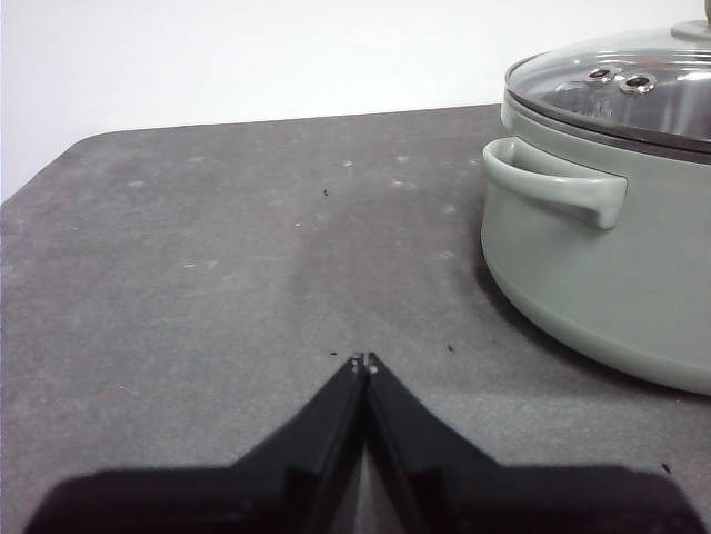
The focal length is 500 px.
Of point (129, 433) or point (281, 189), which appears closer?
point (129, 433)

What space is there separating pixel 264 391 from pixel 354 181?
11.92 inches

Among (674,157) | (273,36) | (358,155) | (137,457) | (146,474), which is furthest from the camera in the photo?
(273,36)

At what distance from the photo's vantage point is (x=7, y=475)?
0.818ft

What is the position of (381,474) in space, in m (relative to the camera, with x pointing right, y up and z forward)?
(0.003, -0.040, 0.098)

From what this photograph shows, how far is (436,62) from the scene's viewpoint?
735mm

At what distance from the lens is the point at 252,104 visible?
0.738 meters

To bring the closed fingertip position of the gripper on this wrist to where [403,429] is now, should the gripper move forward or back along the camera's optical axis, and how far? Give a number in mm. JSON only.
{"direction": "back", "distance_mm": 43}

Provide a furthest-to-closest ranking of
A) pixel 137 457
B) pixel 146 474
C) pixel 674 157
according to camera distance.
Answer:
1. pixel 137 457
2. pixel 674 157
3. pixel 146 474

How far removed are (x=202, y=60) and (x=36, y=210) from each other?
315mm

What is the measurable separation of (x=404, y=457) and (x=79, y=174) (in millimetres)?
639

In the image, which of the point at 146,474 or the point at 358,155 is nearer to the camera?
the point at 146,474

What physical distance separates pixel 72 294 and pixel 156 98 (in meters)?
0.434

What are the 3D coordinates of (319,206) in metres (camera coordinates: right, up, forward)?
(-0.043, 0.060, 0.492)

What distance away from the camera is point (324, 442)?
8.6 cm

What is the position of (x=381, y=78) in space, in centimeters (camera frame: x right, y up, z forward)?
(2.6, 27.6, 73.9)

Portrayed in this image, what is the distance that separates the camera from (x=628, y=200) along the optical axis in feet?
0.726

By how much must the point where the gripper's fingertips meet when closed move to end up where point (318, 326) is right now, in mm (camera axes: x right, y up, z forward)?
(-30, -12, 202)

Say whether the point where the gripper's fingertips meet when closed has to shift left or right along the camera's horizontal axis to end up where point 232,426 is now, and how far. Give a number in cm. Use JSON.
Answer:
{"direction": "left", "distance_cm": 6.9}

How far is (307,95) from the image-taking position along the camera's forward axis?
2.427 feet

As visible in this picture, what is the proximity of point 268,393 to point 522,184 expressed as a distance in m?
0.176

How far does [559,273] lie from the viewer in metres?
0.264

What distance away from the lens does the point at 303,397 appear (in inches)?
11.13

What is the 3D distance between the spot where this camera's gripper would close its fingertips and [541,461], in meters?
0.152

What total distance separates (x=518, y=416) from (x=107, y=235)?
38.5 centimetres

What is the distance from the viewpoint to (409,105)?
76.4cm

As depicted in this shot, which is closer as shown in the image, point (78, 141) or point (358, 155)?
point (358, 155)
